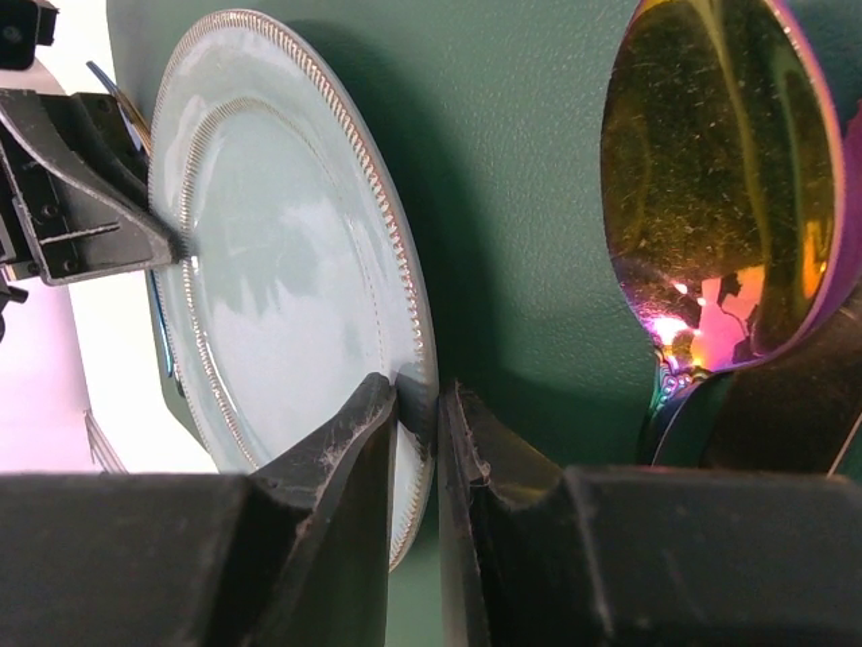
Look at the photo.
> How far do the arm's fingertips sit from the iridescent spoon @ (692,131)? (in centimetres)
9.2 cm
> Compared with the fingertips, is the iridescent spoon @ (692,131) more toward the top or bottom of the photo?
top
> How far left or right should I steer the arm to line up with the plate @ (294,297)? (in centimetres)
5.1 cm left
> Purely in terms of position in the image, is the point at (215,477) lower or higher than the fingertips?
lower
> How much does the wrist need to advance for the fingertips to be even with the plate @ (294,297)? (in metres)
0.062 m
